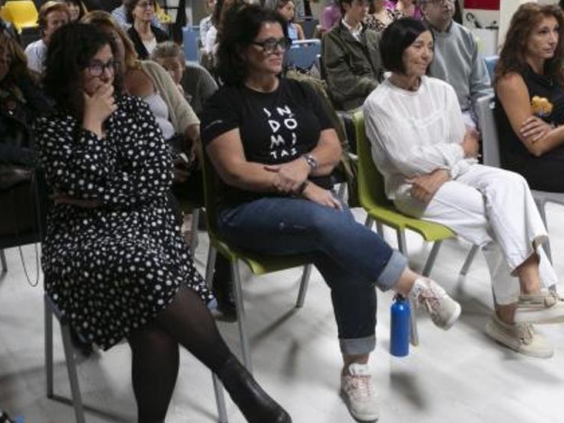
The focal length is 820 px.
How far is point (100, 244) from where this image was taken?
211 centimetres

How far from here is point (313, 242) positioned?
91.4 inches

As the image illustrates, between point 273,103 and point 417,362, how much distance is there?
95 centimetres

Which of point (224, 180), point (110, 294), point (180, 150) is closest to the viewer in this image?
point (110, 294)

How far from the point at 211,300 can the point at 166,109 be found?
43.1 inches

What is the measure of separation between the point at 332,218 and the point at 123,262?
0.62 meters

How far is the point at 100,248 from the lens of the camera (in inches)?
82.0

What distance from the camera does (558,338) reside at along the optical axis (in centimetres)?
285

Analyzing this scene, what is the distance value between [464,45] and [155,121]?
6.27 feet

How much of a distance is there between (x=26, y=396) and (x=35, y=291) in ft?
2.96

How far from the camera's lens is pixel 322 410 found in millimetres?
2399

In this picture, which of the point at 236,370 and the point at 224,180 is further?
the point at 224,180

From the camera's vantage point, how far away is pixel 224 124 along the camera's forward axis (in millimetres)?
2465

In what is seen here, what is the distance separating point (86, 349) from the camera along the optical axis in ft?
8.81

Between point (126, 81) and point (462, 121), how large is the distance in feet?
4.15

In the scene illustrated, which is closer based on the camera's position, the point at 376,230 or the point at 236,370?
the point at 236,370

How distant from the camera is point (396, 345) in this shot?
2.63 meters

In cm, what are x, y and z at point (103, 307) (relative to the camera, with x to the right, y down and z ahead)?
(-45, 24, 206)

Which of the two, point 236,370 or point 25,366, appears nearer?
point 236,370

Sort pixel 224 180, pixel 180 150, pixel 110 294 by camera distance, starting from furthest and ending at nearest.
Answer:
pixel 180 150
pixel 224 180
pixel 110 294

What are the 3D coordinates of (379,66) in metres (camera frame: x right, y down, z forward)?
(0.50, -0.75, 4.32)

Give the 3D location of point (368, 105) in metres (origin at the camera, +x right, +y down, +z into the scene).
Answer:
(0.29, -0.35, 2.77)

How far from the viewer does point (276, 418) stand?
2015 millimetres
